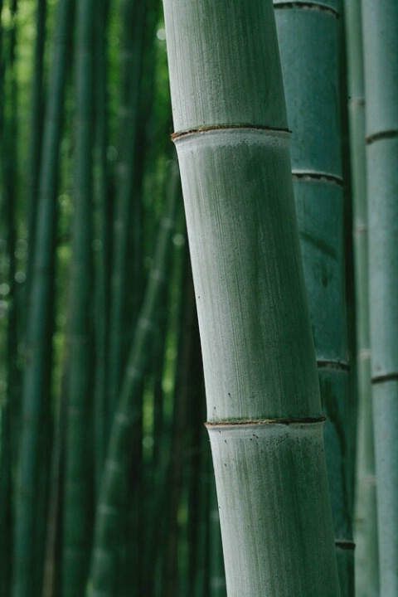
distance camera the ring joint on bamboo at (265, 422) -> Depth: 1.4 metres.
